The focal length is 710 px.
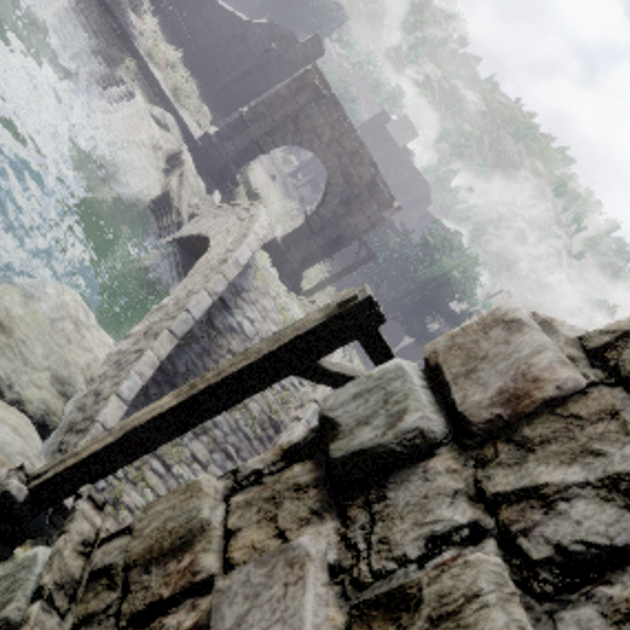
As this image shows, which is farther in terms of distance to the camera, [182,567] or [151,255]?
[151,255]

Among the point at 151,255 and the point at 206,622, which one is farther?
the point at 151,255

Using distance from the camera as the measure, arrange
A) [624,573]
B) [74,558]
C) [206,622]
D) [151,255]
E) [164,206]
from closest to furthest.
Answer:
1. [624,573]
2. [206,622]
3. [74,558]
4. [151,255]
5. [164,206]

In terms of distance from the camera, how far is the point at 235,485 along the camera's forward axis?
3815 mm

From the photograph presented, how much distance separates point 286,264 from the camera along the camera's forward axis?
32655mm

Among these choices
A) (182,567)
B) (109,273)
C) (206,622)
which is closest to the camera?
(206,622)

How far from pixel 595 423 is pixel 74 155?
2211 centimetres

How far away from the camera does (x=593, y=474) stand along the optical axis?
261 cm

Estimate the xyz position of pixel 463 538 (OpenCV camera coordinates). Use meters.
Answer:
(0.52, 0.81, 2.66)

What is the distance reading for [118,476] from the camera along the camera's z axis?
38.4 feet

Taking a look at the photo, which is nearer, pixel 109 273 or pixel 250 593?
pixel 250 593

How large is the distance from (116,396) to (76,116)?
15655mm

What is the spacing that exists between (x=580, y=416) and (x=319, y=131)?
29.7 m

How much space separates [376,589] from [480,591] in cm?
46

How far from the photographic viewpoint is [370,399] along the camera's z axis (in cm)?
364

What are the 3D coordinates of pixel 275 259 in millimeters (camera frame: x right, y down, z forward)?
(-1987, -2557, 32585)

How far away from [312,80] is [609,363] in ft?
96.8

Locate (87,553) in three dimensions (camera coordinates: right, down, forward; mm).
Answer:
(-1319, 1371, 3930)

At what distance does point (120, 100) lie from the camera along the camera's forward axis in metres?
26.2

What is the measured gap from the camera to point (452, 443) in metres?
3.16

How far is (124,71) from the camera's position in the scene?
2806 cm

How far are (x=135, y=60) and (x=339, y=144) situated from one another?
31.0ft

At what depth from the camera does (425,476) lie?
3062 millimetres
